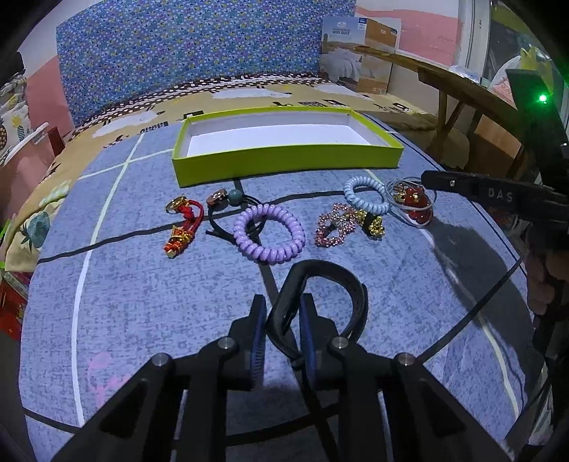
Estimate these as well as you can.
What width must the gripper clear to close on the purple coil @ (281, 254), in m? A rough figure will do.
0.05m

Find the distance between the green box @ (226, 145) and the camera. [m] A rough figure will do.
0.26m

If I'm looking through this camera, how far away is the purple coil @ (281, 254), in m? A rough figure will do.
0.15m

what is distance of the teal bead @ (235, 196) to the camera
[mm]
184mm

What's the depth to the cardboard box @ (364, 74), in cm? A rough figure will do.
91cm

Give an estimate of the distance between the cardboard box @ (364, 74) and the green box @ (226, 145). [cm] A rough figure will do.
121cm

